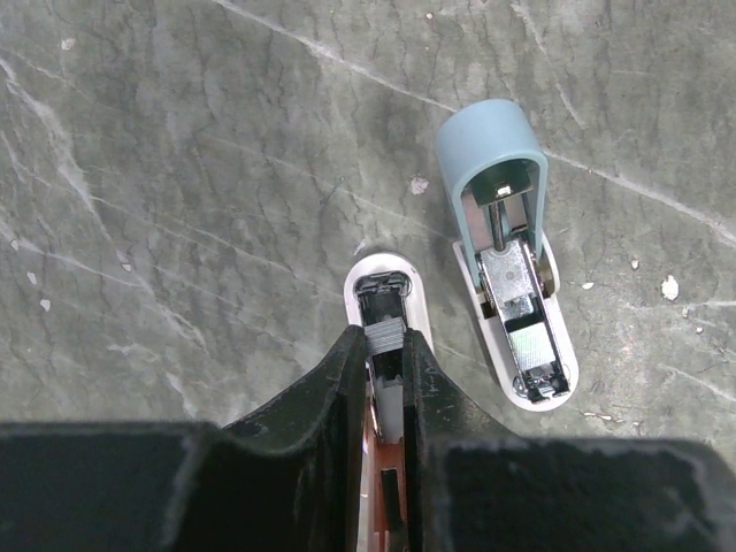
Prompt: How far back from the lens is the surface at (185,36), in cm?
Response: 17.5

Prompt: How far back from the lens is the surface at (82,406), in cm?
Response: 19.8

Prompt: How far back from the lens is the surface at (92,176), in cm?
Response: 18.5

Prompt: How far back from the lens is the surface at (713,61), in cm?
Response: 15.3

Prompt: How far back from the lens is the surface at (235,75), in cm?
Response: 17.4

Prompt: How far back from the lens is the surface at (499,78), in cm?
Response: 16.3

